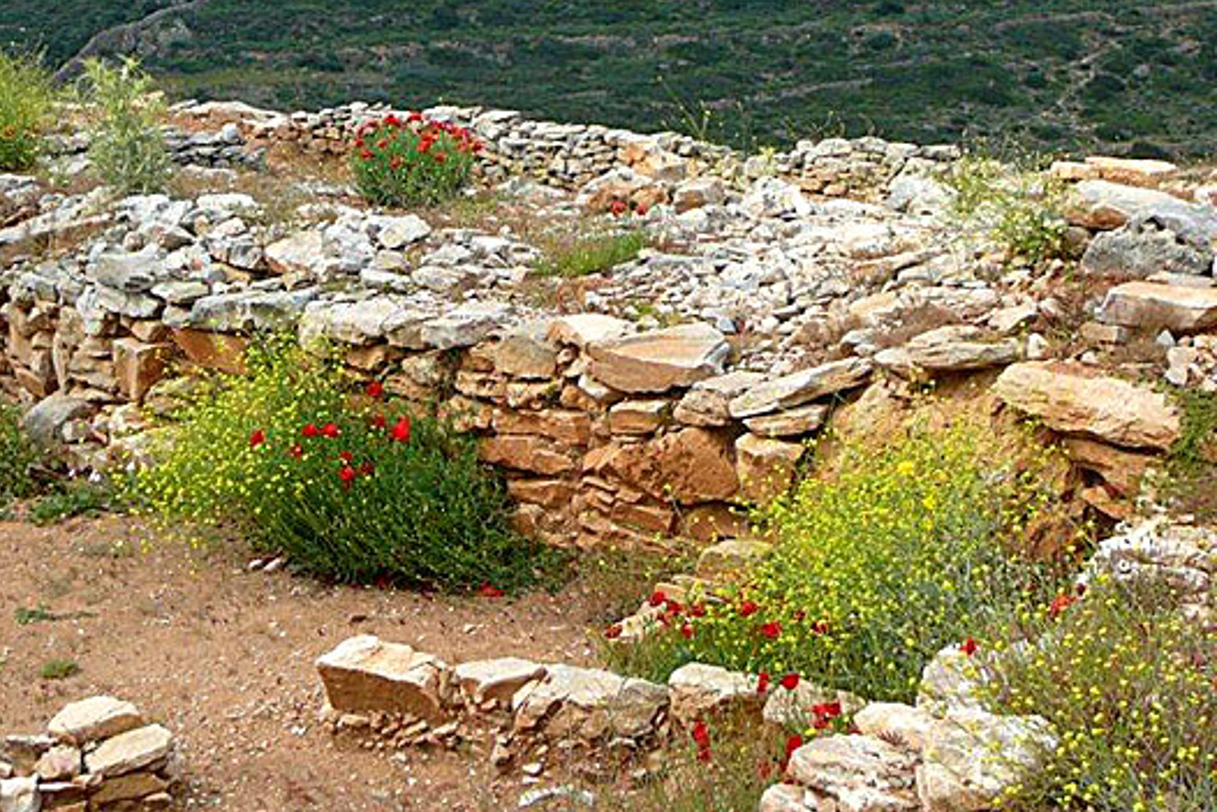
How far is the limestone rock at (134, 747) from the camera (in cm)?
459.0
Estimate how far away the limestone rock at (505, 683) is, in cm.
491.4
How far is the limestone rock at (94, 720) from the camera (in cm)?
472.7
